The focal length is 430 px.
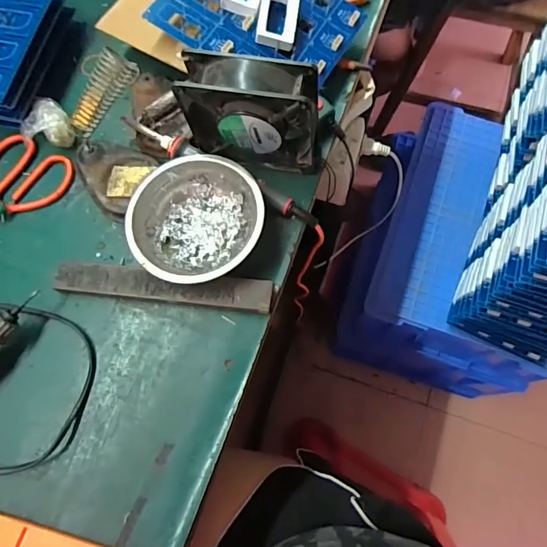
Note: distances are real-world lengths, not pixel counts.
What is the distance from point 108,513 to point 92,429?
0.230ft

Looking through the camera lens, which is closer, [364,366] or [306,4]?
[306,4]

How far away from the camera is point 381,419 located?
1.166m

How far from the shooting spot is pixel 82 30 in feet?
1.783

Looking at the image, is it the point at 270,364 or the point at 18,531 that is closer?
the point at 18,531

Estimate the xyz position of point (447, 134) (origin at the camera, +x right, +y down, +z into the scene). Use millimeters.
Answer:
(352, -280, 826)

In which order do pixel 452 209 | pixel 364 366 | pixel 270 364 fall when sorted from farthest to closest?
pixel 364 366 → pixel 270 364 → pixel 452 209

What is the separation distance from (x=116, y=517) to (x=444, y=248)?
62.9cm

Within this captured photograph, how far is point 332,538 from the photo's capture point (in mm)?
424

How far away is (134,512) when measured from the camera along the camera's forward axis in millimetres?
384

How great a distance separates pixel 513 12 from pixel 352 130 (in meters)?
0.673

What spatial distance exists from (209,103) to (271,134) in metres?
0.062

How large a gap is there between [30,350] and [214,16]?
0.387 m

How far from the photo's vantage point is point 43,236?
46.7 cm

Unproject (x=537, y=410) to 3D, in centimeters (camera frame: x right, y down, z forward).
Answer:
(76.3, 39.3, 117.9)

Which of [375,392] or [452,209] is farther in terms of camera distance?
[375,392]

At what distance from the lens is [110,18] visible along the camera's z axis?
0.488 meters

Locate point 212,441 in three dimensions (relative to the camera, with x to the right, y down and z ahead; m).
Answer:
(-0.050, 0.143, 0.379)

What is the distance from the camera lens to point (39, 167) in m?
0.491

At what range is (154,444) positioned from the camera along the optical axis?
397 mm

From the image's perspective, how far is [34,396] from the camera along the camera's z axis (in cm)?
42.1

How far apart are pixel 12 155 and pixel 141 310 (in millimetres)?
243

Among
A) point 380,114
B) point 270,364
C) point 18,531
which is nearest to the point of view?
point 18,531
